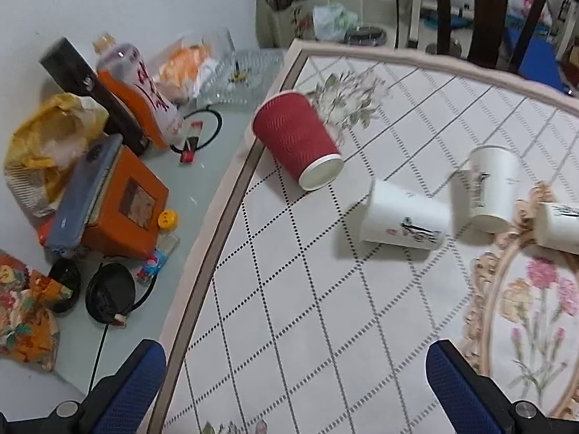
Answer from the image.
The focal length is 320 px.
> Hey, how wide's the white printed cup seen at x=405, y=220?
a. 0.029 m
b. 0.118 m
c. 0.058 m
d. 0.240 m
c
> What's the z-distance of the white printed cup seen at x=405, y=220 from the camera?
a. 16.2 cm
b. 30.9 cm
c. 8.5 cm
b
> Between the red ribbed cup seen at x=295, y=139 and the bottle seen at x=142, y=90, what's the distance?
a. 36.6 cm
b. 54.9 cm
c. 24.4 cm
c
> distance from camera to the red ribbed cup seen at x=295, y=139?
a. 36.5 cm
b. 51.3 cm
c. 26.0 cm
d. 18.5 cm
a
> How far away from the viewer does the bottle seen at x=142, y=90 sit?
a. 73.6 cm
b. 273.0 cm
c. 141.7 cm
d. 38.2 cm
d
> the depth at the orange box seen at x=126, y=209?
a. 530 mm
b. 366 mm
b
